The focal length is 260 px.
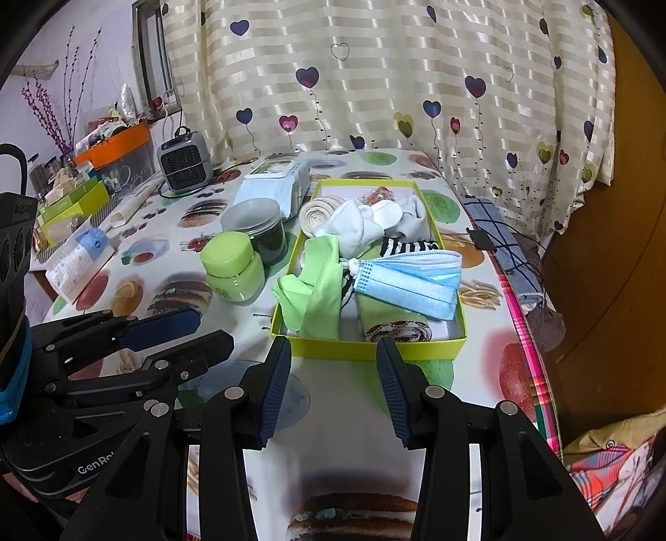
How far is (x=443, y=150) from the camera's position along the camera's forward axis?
57.0cm

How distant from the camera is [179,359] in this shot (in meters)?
0.105

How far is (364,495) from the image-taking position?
124 millimetres

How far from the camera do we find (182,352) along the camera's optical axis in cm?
10.8

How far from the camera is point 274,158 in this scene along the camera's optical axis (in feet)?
1.959

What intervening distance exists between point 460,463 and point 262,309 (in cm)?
22.7

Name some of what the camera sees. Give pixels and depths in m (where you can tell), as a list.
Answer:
- rolled green towel (393, 324): 0.178 m
- yellow-green shallow box (370, 348)
- blue face mask (412, 283): 0.181 m
- green cloth (320, 287): 0.195 m
- wipes pack (275, 184): 0.323 m
- small grey heater (186, 165): 0.454 m

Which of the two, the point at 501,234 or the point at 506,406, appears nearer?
the point at 506,406

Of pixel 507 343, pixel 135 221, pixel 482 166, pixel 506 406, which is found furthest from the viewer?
pixel 482 166

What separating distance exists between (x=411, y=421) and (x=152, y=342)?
151mm

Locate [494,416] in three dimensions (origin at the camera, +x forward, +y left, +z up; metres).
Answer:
(0.063, -0.054, -0.045)

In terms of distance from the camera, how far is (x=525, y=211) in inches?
25.74

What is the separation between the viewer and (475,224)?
336mm

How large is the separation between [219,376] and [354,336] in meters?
0.123

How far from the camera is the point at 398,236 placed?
0.244 m

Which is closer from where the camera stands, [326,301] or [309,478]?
[309,478]

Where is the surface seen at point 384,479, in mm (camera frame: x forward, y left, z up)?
(131, -36, -135)

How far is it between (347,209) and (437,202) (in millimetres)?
250
